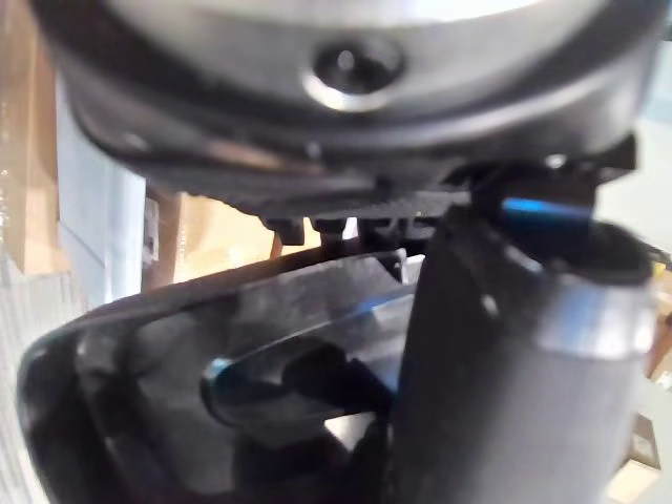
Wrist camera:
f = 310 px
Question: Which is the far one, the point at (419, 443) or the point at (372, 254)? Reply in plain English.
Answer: The point at (372, 254), I'd say.

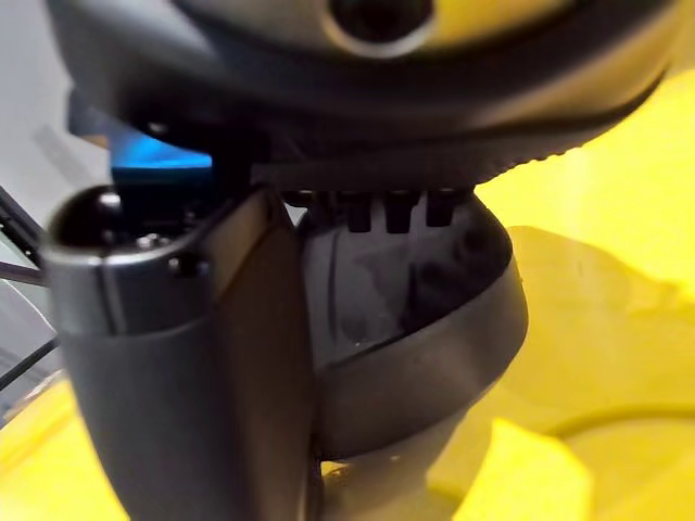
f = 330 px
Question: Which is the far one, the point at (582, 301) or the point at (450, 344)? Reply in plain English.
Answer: The point at (582, 301), I'd say.

